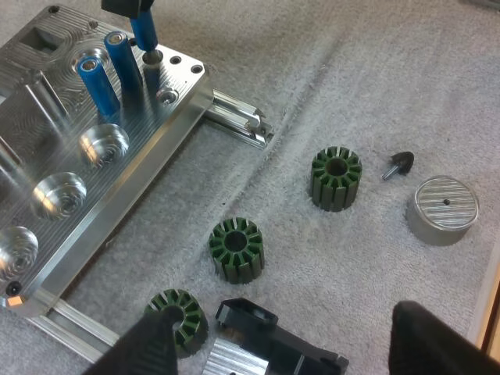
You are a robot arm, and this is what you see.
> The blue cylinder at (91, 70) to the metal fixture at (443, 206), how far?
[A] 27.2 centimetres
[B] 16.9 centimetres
A
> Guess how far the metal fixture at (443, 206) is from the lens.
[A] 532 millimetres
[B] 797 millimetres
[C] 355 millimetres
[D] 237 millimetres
C
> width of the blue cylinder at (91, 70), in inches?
0.6 inches.
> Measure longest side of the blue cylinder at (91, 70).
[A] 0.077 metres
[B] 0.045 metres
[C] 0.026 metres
B
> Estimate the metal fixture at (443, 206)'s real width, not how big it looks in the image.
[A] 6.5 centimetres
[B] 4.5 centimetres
B
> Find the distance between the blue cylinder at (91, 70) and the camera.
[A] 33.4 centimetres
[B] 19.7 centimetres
A
